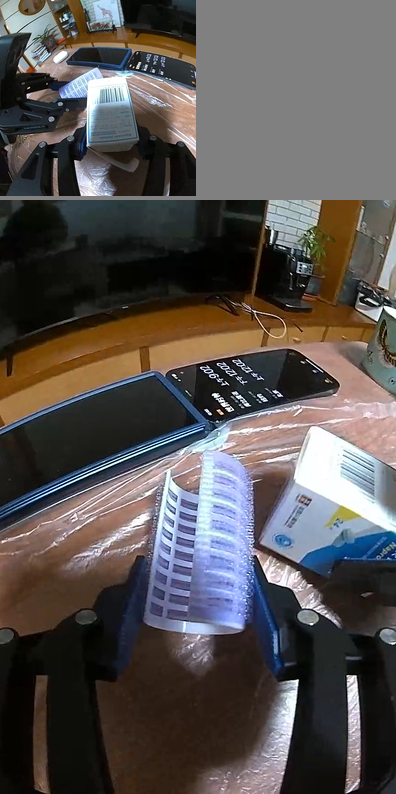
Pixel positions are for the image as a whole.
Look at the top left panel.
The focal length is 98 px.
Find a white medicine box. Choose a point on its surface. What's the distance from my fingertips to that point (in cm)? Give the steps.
Where the fingertips would meet: at (112, 123), depth ≈ 12.9 cm
White medicine box: at (110, 110), depth ≈ 9.1 cm
Forward = object depth - fingertip depth = 9.1 - 12.9 = -3.8 cm
Right of the fingertips ≈ -0.2 cm
Down from the fingertips ≈ -2.3 cm
Straight-line distance = √(forward² + right² + down²) = √((-3.8)² + (-0.2)² + (-2.3)²) = 4.4 cm
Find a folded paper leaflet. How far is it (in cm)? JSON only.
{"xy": [131, 165], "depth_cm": 9.5}
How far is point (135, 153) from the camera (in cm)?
10.3
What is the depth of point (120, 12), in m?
1.013
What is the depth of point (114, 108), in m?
0.092
